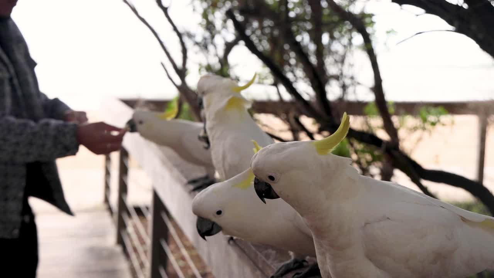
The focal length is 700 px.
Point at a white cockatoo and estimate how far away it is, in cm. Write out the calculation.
Pixel: (254, 220)
Opposite edges: (201, 191), (315, 253)
Span in the image = sqrt((315 - 201)**2 + (253 - 191)**2) = 130 px
Real span ~ 22.0 cm
Depth = focal length * real span / span in the image = 700 * 22.0 / 130 = 118.5 cm
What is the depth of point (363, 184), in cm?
99.5
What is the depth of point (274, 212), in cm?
117.5
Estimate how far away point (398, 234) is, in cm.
97.2
